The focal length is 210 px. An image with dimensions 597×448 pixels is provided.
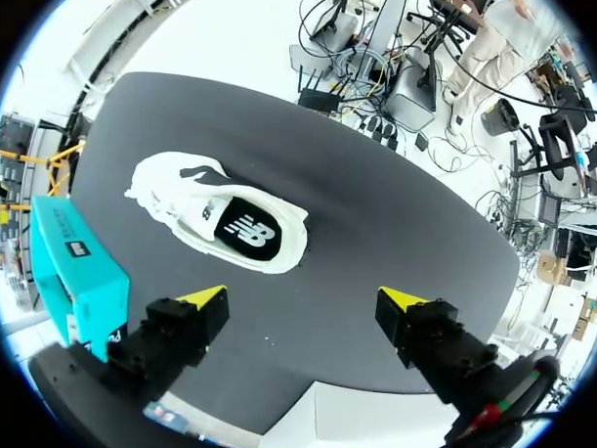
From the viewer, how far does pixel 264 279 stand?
28.9 centimetres

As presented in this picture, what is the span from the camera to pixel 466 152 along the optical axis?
38.71 inches

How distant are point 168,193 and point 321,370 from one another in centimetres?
36.0

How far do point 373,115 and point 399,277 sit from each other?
855 mm

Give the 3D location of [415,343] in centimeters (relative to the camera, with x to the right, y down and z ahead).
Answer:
(4.6, 4.7, 6.1)

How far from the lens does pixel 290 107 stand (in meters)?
0.280

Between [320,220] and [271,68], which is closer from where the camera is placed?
[320,220]

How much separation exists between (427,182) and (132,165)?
1.750 ft

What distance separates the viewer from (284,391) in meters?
0.296

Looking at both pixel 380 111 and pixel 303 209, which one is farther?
pixel 380 111

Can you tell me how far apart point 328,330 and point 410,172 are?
10.81 inches

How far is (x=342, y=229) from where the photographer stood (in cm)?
28.2

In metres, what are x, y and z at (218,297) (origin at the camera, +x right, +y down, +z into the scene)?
(-0.040, 0.037, 0.094)

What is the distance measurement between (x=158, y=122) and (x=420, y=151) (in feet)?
4.002

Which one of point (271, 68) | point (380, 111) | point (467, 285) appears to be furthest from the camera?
point (271, 68)

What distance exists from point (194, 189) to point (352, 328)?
295 mm

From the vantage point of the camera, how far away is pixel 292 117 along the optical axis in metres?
0.280

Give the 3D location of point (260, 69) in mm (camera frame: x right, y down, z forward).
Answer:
(-238, -947, 995)

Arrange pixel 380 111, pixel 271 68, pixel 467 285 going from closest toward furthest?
pixel 467 285, pixel 380 111, pixel 271 68

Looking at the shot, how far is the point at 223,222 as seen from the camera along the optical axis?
9.60 inches

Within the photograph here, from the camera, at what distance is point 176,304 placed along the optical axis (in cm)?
7.0

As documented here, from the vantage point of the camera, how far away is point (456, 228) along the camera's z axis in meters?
0.276

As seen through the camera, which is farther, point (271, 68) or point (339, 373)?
point (271, 68)
